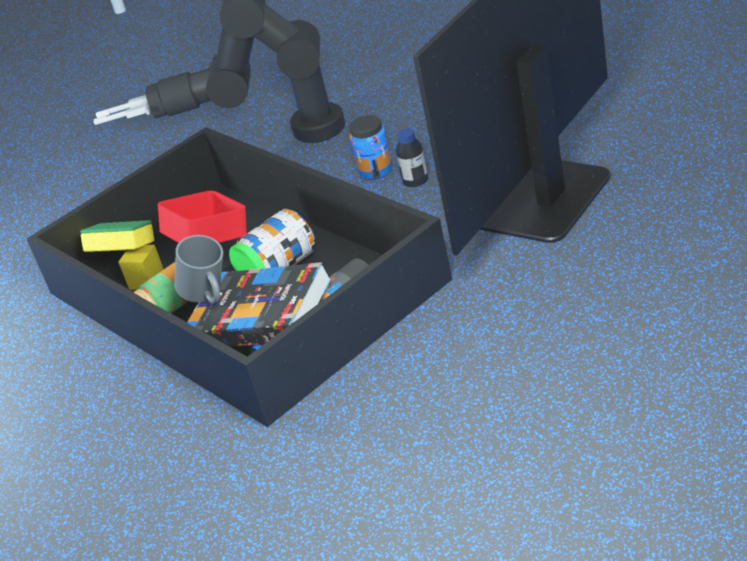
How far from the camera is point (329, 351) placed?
184.5 centimetres

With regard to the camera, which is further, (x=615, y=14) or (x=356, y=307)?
(x=615, y=14)

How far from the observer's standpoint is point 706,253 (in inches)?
75.60

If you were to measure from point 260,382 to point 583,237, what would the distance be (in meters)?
0.598

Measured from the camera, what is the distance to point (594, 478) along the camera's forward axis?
1.602 metres

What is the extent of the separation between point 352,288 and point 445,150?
243mm

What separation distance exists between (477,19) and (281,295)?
1.645 ft

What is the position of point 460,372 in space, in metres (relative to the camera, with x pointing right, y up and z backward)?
(0.126, -0.133, -1.816)

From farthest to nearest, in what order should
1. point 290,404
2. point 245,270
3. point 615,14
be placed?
point 615,14 > point 245,270 > point 290,404

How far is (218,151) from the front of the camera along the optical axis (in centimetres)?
230.6

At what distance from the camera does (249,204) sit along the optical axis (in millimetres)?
2295

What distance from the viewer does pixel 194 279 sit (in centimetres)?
190.8

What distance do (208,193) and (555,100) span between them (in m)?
0.602

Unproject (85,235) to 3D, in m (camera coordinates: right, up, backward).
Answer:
(-0.489, 0.076, -2.126)

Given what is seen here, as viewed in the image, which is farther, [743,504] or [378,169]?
[378,169]

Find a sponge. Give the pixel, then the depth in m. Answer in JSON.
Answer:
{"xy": [117, 236], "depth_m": 2.107}

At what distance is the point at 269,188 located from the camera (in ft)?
7.356

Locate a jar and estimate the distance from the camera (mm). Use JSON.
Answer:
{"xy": [274, 243], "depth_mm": 2039}

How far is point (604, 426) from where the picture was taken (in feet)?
5.484
